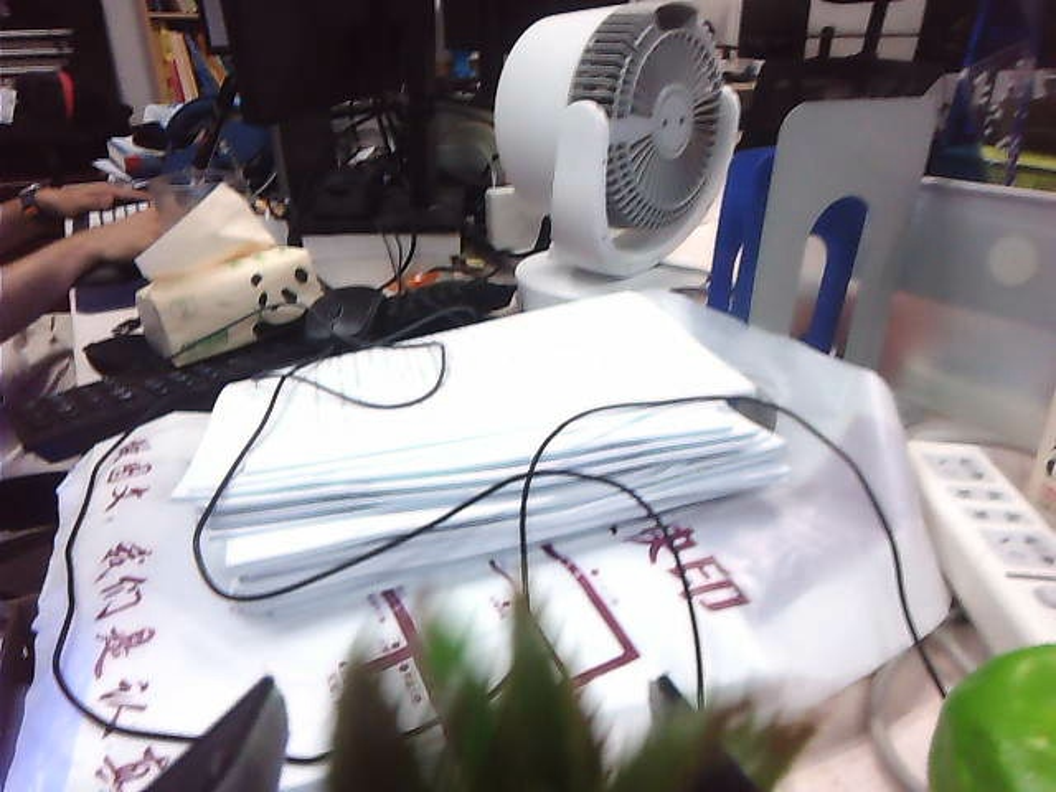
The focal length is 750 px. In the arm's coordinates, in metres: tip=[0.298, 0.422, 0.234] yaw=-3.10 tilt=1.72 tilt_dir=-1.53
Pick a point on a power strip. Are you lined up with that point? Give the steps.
Power strip: pixel (995, 545)
Spot straight below the gripper: below the image
Error right in the image ≈ 0.242 m
Error up in the image ≈ 0.260 m
Image right, in the arm's axes = (cos(yaw), sin(yaw)) = (cos(-3.10), sin(-3.10)) = (-0.999, -0.042)
Image up, in the arm's axes = (-sin(yaw), cos(yaw)) = (0.042, -0.999)
Move = error right · image right + error up · image up = 0.242 · (-0.999, -0.042) + 0.260 · (0.042, -0.999) = (-0.231, -0.270) m
Target = tip + move = (0.298, 0.422) + (-0.231, -0.270) = (0.067, 0.152) m
Length of the move = √((-0.231)² + (-0.270)²) = 0.355 m
Lined up (within 0.02 m)? 0.355 ≥ 0.02, so no
